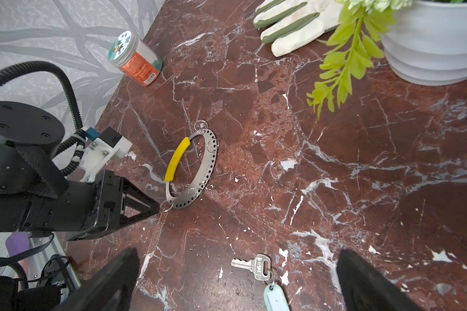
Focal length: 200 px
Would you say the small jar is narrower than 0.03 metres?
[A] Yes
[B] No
[B] No
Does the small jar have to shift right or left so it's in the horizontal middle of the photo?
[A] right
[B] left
[A] right
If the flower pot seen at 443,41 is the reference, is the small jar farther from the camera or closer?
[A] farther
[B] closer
[A] farther
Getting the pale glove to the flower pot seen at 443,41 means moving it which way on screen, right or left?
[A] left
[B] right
[B] right
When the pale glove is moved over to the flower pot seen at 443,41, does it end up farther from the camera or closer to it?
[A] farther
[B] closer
[B] closer
